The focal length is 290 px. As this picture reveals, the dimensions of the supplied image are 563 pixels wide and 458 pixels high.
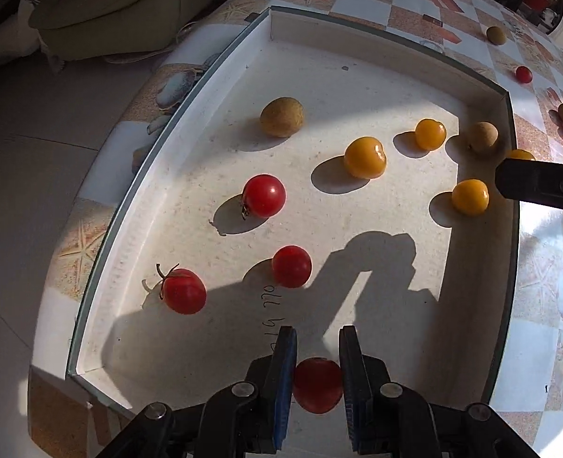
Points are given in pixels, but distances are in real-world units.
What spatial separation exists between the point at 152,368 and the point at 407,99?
252 mm

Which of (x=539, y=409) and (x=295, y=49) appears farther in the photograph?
(x=295, y=49)

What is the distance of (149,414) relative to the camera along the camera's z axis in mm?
61

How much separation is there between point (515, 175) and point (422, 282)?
0.081 meters

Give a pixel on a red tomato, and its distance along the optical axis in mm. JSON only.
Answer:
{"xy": [318, 385], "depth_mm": 96}

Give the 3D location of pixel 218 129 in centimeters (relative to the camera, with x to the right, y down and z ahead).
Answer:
(-4.4, -6.8, 18.6)

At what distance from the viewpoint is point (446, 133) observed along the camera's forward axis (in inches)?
7.24

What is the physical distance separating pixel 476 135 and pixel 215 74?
0.185 metres

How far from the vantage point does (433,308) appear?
0.472 feet

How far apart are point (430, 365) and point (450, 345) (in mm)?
17

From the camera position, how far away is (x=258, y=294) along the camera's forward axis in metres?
0.149

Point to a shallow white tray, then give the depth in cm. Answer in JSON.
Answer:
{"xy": [377, 41], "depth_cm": 18.8}

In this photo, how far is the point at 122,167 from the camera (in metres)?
0.179

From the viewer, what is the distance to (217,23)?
0.754 ft

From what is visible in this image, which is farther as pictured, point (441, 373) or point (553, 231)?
point (553, 231)

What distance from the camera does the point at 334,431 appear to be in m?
0.125

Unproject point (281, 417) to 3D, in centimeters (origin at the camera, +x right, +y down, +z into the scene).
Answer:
(-0.2, 5.2, 6.8)

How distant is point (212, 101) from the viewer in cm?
18.2
